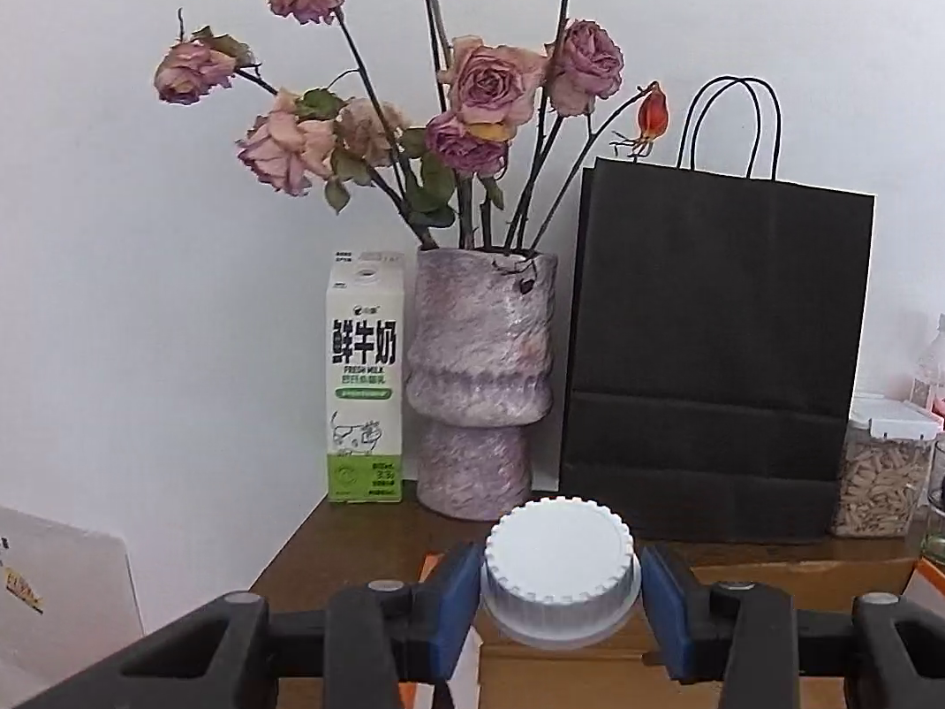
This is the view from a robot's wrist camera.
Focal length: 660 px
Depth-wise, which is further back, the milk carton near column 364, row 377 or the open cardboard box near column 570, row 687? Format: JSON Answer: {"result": "milk carton"}
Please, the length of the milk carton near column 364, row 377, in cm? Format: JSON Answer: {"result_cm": 23.2}
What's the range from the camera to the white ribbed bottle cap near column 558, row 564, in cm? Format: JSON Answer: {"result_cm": 14.4}
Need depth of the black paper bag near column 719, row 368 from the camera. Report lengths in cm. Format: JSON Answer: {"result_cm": 55.5}
